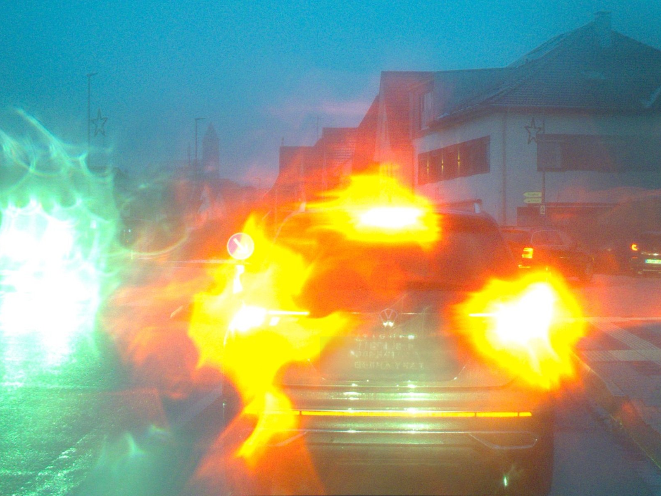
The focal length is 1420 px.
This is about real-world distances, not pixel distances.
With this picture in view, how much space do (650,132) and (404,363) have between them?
61.8 meters

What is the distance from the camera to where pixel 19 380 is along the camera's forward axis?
13.1m

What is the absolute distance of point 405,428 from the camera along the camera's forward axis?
6.97 metres

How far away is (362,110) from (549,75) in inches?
2471

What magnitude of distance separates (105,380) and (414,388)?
22.7ft

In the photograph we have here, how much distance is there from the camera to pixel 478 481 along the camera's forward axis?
694 centimetres

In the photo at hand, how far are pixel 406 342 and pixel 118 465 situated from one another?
8.67ft

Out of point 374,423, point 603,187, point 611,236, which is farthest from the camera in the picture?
point 603,187

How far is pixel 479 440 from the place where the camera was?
7.00 meters

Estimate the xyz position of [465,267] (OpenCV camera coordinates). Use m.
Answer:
(0.67, 0.10, 7.04)

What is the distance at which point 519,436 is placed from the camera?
275 inches

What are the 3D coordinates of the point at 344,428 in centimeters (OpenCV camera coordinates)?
(7, 89, 700)

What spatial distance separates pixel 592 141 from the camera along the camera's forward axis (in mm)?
66270

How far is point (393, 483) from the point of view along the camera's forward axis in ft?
22.9

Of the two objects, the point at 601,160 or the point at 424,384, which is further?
the point at 601,160

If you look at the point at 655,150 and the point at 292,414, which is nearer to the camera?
the point at 292,414

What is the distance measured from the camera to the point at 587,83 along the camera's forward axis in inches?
2676

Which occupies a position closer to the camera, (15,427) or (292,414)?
(292,414)

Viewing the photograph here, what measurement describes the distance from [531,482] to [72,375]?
782cm

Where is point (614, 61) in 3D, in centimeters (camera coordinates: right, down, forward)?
(1418, -925, 7050)

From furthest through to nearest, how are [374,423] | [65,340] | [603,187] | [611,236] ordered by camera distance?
[603,187], [611,236], [65,340], [374,423]

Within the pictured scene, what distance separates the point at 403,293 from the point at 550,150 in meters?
59.8

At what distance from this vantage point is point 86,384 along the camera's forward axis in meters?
13.3
